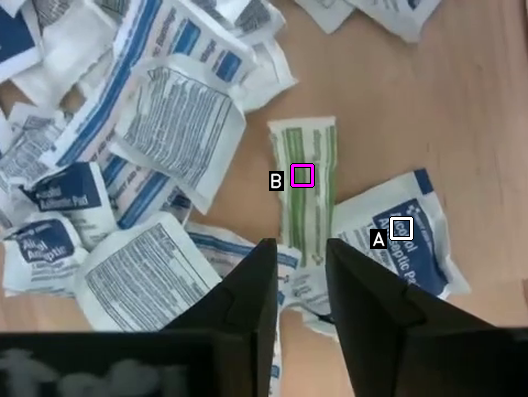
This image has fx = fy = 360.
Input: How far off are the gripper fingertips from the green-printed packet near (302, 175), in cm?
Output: 3.8 cm
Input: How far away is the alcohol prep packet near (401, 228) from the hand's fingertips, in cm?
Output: 4.4 cm
